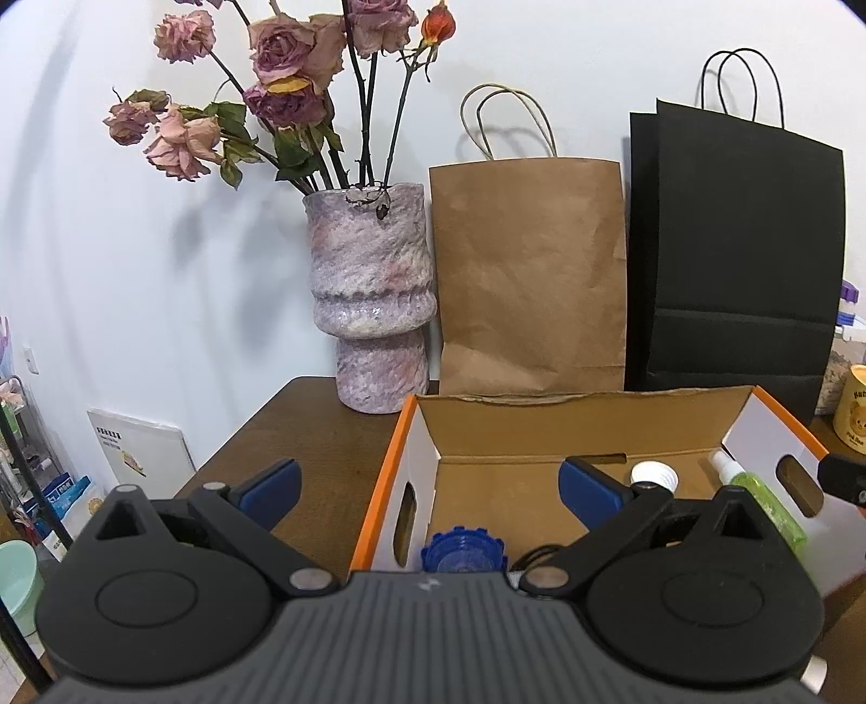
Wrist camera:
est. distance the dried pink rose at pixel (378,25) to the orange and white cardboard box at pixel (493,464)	36.6 centimetres
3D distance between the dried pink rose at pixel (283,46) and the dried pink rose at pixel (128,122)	24.7 centimetres
